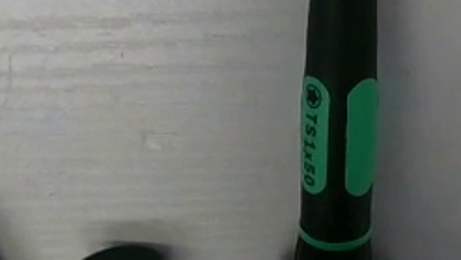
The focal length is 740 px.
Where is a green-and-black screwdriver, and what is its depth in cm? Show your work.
Location: (338, 131)
Opposite edges: (305, 74), (376, 76)
Size in pixels = √((376 − 305)² + (76 − 74)²) = 71 px
Actual size ≈ 1.1 cm
Depth = focal length × actual size ÷ size in pixels = 740 × 1.1 ÷ 71 = 11.5 cm
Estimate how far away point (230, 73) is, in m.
0.12
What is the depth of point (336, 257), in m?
0.13
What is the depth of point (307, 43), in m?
0.11
